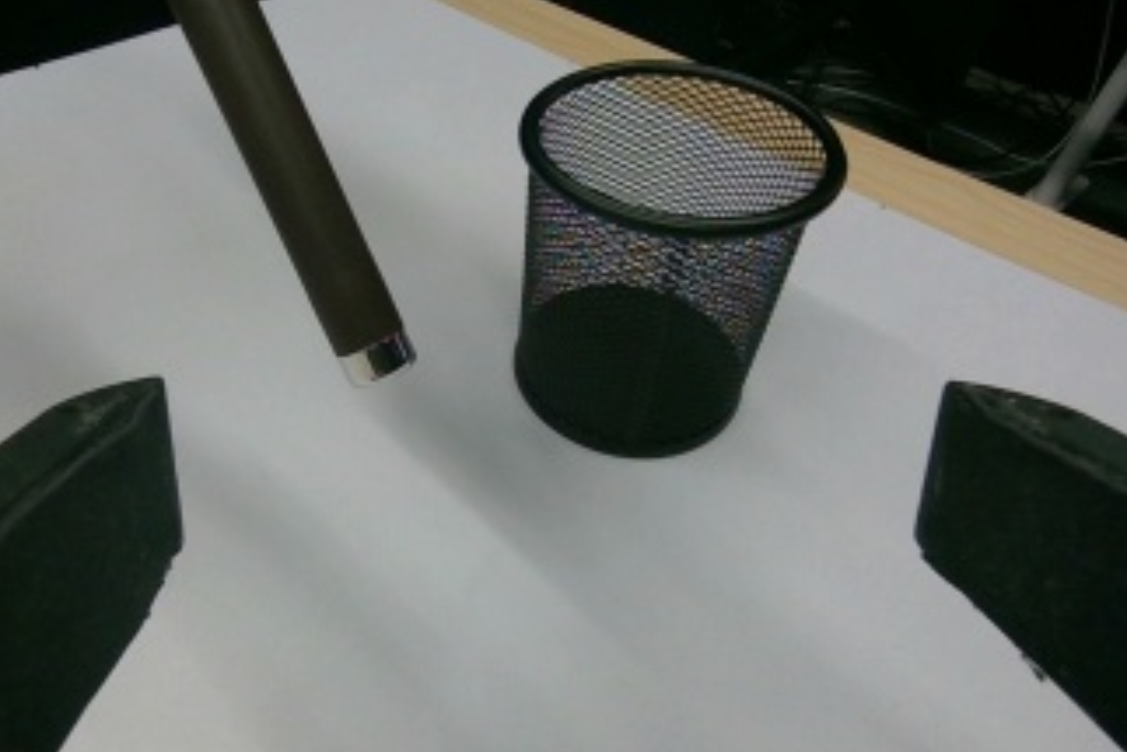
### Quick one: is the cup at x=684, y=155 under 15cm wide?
Yes.

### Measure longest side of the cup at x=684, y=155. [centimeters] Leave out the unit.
12.5

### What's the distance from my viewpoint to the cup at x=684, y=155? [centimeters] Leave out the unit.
25.3

